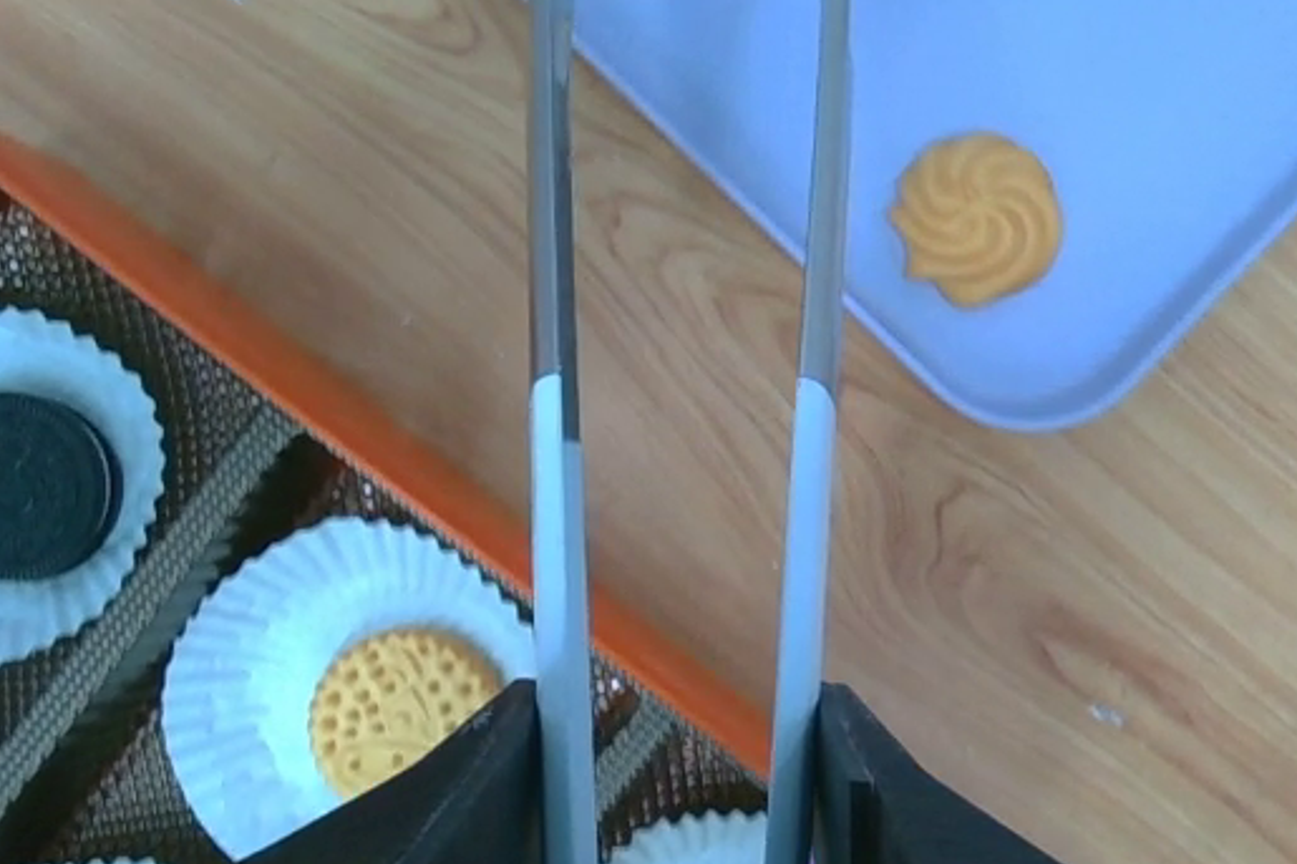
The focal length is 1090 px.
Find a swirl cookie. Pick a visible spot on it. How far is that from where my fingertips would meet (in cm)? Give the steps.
Where the fingertips would meet: at (682, 705), depth ~ 14.9 cm
Swirl cookie: at (973, 217), depth ~ 26.3 cm
Forward = object depth - fingertip depth = 26.3 - 14.9 = 11.4 cm
Right of the fingertips ~ 6.6 cm
Down from the fingertips ~ -10.3 cm
Straight-line distance = sqrt(forward**2 + right**2 + down**2) = sqrt(11.4**2 + 6.6**2 + (-10.3)**2) = 16.7 cm
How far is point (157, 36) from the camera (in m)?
0.268
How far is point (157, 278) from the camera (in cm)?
22.7
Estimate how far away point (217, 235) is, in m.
0.272
